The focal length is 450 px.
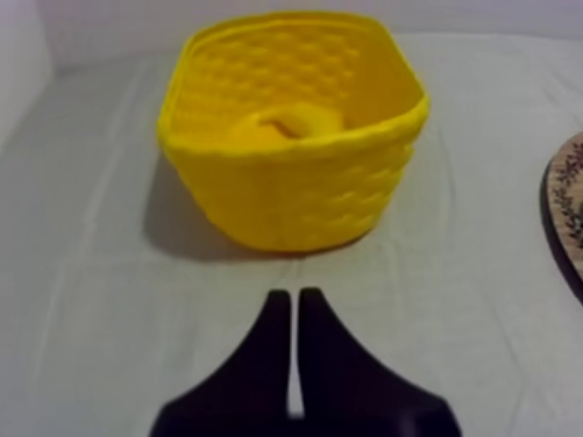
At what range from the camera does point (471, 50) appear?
0.615m

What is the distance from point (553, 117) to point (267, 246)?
393 mm

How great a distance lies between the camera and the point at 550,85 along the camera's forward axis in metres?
0.535

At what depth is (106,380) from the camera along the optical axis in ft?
0.981

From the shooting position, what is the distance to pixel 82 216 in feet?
1.419

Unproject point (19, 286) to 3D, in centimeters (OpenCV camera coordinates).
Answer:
(-26.1, 6.5, 37.2)

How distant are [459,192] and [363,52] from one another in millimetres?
164

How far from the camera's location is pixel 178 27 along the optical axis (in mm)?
648

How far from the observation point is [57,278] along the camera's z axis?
37.6 centimetres

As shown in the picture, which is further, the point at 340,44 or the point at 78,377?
the point at 340,44

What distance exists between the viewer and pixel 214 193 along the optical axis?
0.317m

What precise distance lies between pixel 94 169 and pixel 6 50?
0.276m

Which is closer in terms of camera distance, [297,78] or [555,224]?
[555,224]

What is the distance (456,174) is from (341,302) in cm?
18.8

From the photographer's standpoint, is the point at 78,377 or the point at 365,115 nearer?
the point at 78,377

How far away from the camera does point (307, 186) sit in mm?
299

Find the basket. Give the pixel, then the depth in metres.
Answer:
(292,203), 0.312 metres

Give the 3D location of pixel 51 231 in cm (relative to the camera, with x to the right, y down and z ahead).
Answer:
(-24.8, 1.4, 42.0)
